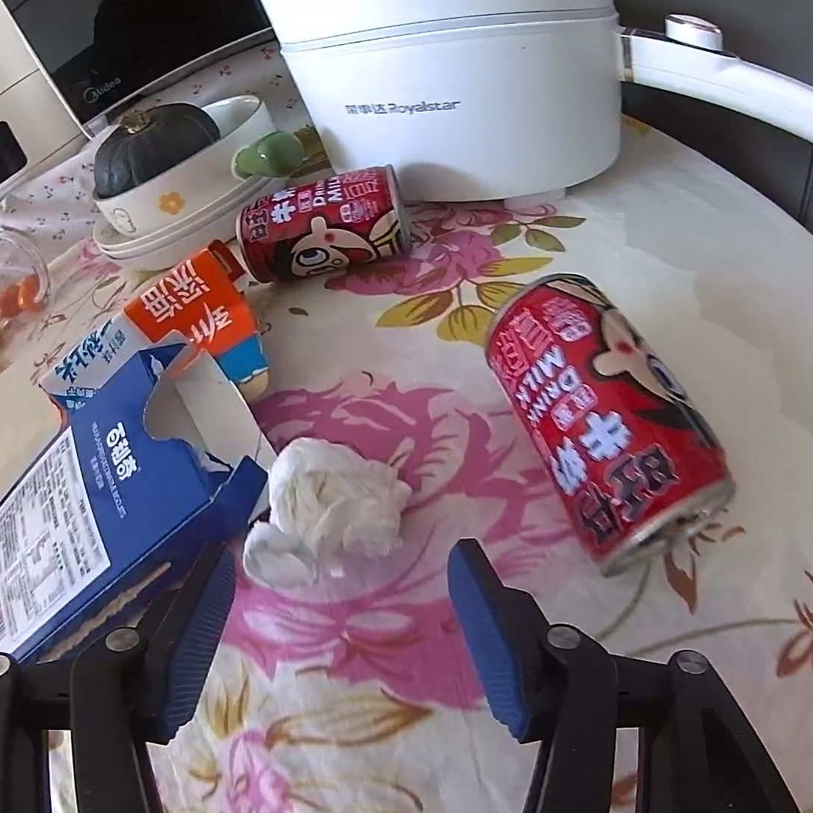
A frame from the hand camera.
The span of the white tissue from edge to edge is 3.9 centimeters.
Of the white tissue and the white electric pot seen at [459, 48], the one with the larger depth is the white electric pot.
